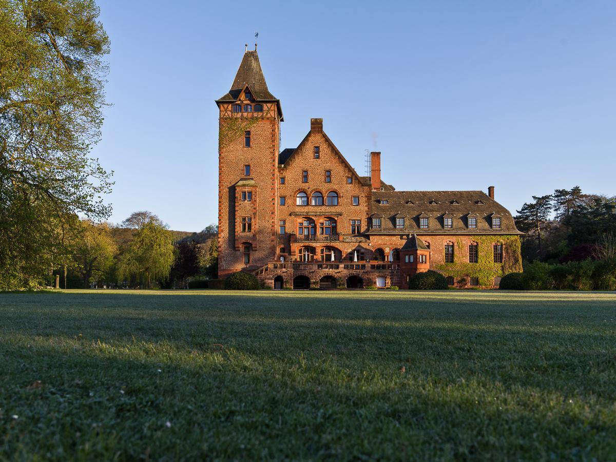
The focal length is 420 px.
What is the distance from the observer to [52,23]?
14508 mm

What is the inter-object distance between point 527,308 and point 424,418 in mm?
10308

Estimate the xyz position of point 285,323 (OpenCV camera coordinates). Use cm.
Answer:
(-37, 150, 688)

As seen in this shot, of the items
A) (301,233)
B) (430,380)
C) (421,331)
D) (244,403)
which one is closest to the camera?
(244,403)

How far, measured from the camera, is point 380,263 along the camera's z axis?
134 ft

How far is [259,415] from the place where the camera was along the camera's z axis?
236 cm

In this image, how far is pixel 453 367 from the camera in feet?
11.7

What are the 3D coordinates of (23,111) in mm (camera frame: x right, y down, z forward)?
(-8720, -3663, 12938)

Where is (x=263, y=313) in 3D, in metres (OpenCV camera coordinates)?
(-0.92, 1.72, 8.73)

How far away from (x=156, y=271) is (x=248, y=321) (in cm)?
4094

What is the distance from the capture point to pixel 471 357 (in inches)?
160

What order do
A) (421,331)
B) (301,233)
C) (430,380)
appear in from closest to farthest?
(430,380) < (421,331) < (301,233)

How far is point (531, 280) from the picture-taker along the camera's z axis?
33.4 meters

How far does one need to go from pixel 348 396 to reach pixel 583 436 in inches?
50.1

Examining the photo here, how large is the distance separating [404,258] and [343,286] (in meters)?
7.16

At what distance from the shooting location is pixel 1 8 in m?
13.0

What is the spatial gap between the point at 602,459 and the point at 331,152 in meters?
44.8

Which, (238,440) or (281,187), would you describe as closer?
(238,440)

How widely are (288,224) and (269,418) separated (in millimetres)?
42579

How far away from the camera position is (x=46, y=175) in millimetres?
13414

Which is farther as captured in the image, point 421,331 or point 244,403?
point 421,331

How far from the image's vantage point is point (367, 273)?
40.6m

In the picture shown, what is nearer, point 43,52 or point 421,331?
point 421,331
